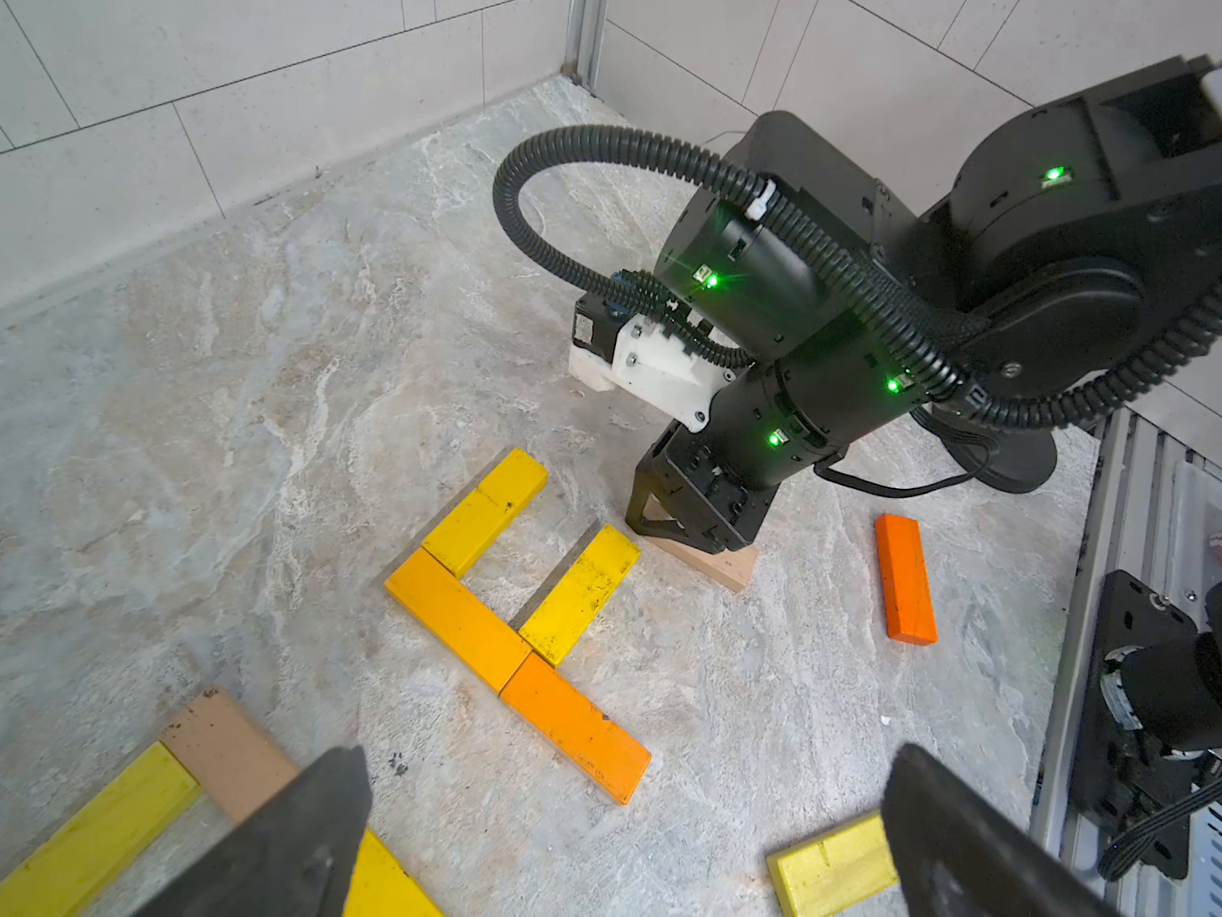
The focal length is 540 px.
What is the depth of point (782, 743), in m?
0.328
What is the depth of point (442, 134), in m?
0.541
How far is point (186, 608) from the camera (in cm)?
29.5
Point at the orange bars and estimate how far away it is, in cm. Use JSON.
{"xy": [574, 729], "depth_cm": 30.0}
